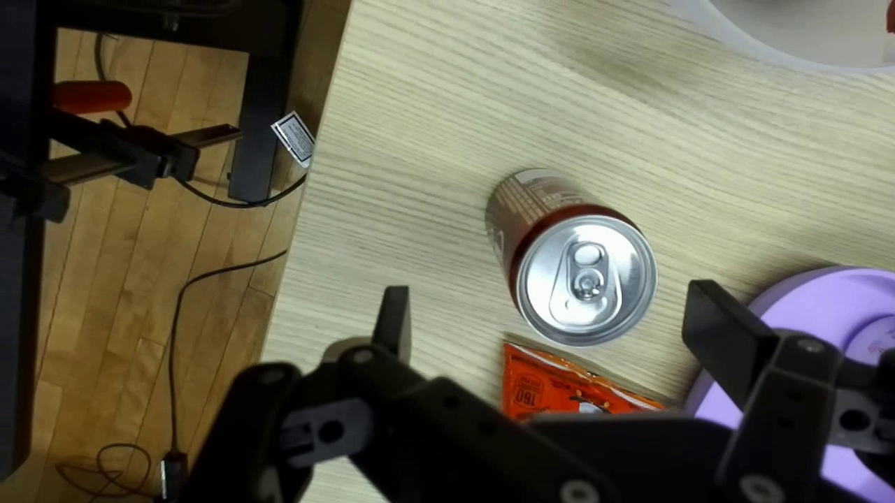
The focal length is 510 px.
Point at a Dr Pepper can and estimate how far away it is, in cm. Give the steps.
Location: (576, 257)
Edges: (506, 278), (637, 228)
Size in pixels = √((637 − 506)² + (278 − 228)²) = 140 px
True size ≈ 5.1 cm
Depth = focal length × true size / size in pixels = 510 × 5.1 / 140 = 18.6 cm
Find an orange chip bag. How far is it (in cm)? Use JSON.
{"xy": [548, 385], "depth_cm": 30.0}
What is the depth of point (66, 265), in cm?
105.6
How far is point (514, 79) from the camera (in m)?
0.269
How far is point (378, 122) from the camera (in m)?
0.273
